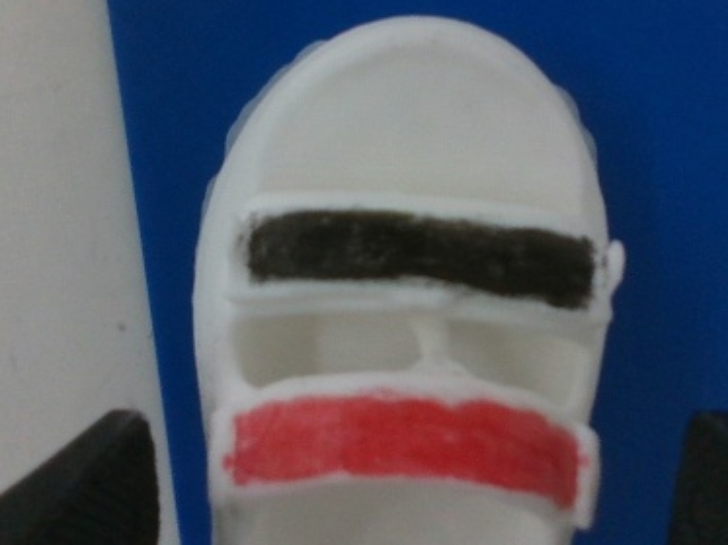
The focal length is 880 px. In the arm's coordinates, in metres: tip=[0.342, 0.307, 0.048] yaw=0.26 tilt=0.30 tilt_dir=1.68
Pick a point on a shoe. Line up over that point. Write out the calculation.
Shoe: pixel (422, 481)
Going straight down, the gripper lands at: (422, 472)
Error right in the image ~ -0.001 m
Error up in the image ~ 0.004 m
Image right, in the arm's axes = (cos(yaw), sin(yaw)) = (cos(0.26), sin(0.26)) = (0.966, 0.257)
Image up, in the arm's axes = (-sin(yaw), cos(yaw)) = (-0.257, 0.966)
Move = error right * image right + error up * image up = -0.001 * (0.966, 0.257) + 0.004 * (-0.257, 0.966) = (-0.002, 0.004) m
Target = tip + move = (0.342, 0.307) + (-0.002, 0.004) = (0.340, 0.311) m
Length of the move = sqrt((-0.002)**2 + 0.004**2) = 0.004 m
Lined up to begin with (within 0.02 m)? 0.004 < 0.02, so yes
